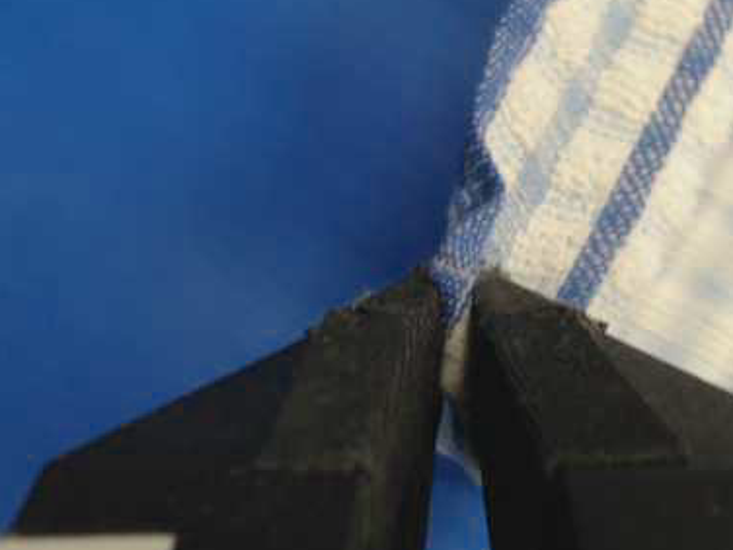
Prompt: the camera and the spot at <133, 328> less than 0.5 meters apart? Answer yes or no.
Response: yes

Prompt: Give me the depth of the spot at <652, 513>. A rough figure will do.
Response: The depth is 8 centimeters.

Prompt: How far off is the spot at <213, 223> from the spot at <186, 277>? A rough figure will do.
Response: They're about 1 centimeter apart.

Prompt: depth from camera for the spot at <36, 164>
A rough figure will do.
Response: The depth is 21 centimeters.

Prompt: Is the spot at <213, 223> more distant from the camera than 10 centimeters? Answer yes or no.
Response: yes

